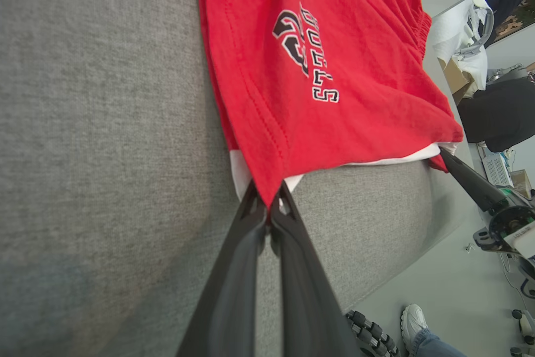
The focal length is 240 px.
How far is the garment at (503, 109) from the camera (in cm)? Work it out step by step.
Actual size ~ 32.9 cm
Edges: (492, 84), (519, 142)
Size in pixels = sqrt((519 - 492)**2 + (142 - 84)**2) = 64 px
Depth = focal length * actual size / size in pixels = 240 * 32.9 / 64 = 123.4 cm
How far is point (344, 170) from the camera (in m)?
0.162
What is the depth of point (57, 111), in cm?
6.8
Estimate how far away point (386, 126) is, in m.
0.194
